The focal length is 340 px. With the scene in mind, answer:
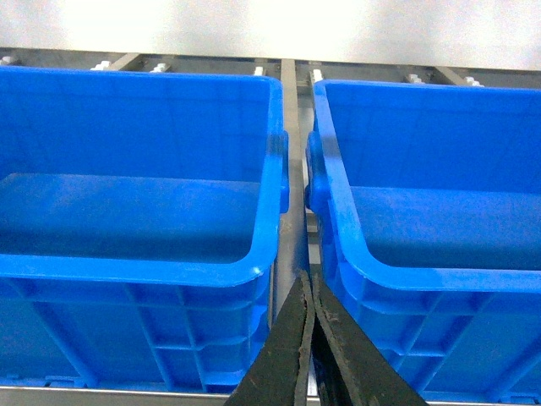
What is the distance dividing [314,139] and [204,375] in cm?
23.0

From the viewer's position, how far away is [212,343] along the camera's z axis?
229 millimetres

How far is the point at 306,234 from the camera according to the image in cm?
43.2

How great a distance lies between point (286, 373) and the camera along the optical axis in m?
0.063

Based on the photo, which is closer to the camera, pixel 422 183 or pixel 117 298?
pixel 117 298

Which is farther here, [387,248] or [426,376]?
[387,248]

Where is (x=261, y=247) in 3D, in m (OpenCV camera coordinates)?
(-0.010, 0.021, 0.200)

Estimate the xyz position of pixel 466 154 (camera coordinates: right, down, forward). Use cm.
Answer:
(26.7, -8.1, 48.4)

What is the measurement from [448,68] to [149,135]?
0.921 metres

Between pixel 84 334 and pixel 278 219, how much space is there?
0.494 ft

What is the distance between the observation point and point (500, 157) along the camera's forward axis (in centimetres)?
48.9

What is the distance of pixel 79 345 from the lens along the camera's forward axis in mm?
236

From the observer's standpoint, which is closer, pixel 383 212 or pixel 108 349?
pixel 108 349

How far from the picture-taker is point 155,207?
474mm

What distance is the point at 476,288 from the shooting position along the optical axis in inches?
7.12

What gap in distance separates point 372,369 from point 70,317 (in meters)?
0.212

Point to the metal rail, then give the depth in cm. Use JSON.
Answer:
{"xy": [289, 85], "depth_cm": 82.5}

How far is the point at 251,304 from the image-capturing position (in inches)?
8.15
